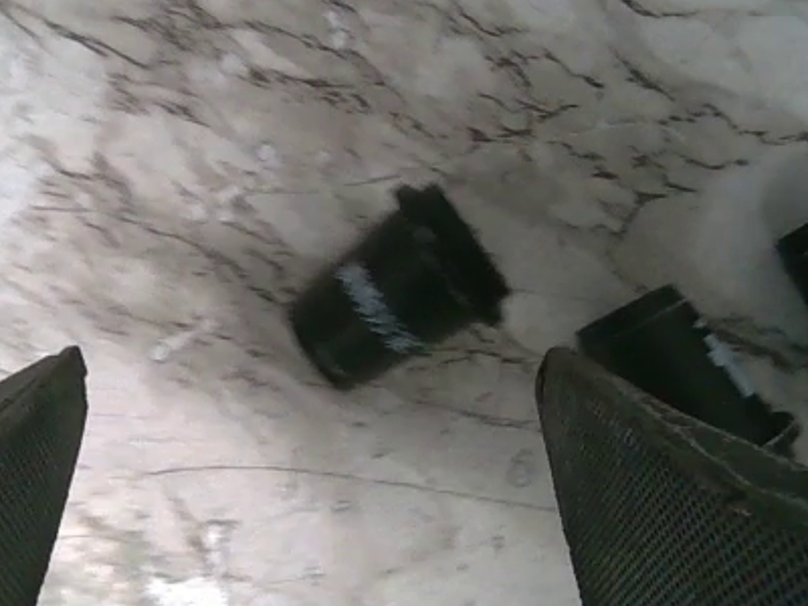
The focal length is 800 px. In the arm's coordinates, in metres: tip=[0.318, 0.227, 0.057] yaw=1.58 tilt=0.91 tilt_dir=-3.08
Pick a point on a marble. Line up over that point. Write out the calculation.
Marble: pixel (47, 67)
Going straight down, the gripper lands at: (309, 362)
Gap right in the image ≈ -0.066 m
Gap up in the image ≈ 0.073 m
Image right, in the arm's axes = (cos(yaw), sin(yaw)) = (cos(1.58), sin(1.58)) = (-0.009, 1.000)
Image up, in the arm's axes = (-sin(yaw), cos(yaw)) = (-1.000, -0.009)
Move = gap right · image right + gap up · image up = -0.066 · (-0.009, 1.000) + 0.073 · (-1.000, -0.009) = (-0.072, -0.067) m
Target = tip + move = (0.318, 0.227) + (-0.072, -0.067) = (0.246, 0.160) m
Length of the move = √((-0.072)² + (-0.067)²) = 0.098 m
Lined up before moving (within 0.02 m)? 0.098 ≥ 0.02, so no
